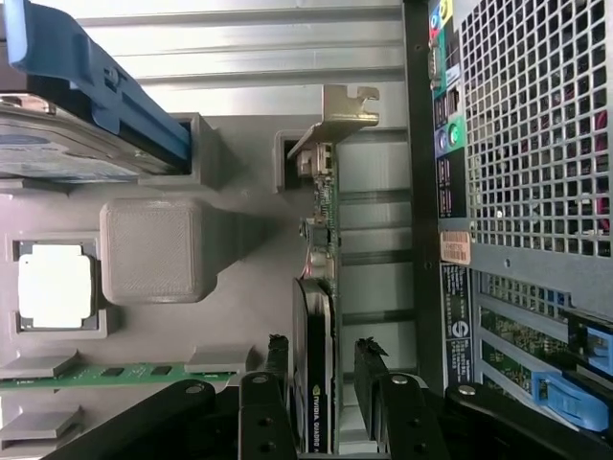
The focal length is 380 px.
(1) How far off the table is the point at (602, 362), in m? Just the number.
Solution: 0.141
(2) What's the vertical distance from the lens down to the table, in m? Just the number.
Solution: 0.244
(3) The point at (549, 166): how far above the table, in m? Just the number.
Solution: 0.118
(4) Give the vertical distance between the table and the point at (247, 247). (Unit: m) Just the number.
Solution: 0.000
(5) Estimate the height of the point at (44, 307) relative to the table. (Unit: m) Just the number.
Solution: 0.015
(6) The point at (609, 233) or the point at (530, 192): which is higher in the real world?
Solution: point at (609, 233)
